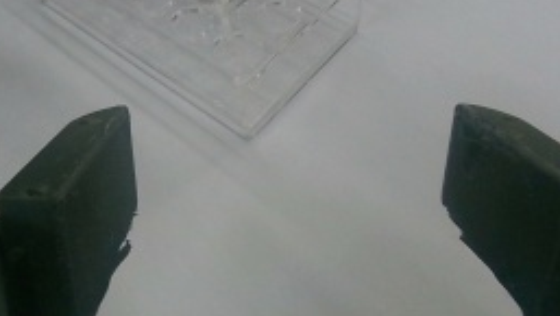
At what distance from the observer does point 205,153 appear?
0.194 meters

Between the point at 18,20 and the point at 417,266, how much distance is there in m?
0.229

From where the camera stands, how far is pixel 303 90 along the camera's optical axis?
209 millimetres

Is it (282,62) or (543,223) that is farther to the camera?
(282,62)

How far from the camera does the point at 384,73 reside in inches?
8.37

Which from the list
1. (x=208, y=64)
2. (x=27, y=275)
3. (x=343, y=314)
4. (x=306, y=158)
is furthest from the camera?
(x=208, y=64)

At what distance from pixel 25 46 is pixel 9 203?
0.198 metres

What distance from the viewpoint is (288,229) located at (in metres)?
0.176

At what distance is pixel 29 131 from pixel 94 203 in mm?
148

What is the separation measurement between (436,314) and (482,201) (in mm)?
81

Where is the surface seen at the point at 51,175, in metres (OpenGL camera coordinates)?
(-0.036, -0.003, -0.073)

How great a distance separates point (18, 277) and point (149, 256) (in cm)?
10.5

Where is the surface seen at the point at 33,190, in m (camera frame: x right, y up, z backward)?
(-0.037, -0.005, -0.069)

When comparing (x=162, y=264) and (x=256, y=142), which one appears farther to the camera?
(x=256, y=142)

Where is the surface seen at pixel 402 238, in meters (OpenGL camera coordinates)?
(0.043, -0.029, -0.173)

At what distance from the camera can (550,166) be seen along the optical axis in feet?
0.252

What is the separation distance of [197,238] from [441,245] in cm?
8.8

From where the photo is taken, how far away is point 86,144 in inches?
3.24

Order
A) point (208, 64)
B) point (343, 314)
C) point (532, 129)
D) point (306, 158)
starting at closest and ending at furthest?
point (532, 129) < point (343, 314) < point (306, 158) < point (208, 64)

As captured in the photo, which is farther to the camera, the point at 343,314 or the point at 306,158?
the point at 306,158

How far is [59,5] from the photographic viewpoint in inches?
9.65

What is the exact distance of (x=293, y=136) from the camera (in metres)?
0.197

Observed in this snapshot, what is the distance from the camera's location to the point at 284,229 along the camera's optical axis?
0.176 m
